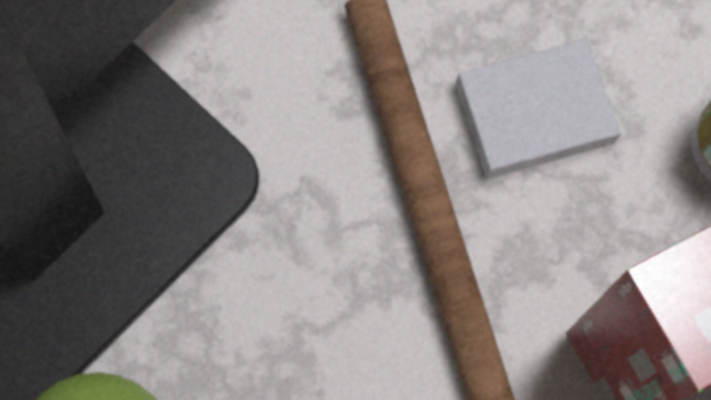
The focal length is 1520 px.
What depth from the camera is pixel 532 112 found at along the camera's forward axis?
863 millimetres

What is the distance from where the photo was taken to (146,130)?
863mm

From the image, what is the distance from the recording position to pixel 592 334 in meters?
0.797

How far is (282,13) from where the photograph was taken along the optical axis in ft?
2.935

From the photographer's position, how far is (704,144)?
0.856 m

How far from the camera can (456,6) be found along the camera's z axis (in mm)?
899

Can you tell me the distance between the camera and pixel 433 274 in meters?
0.838

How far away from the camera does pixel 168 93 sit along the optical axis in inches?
34.23
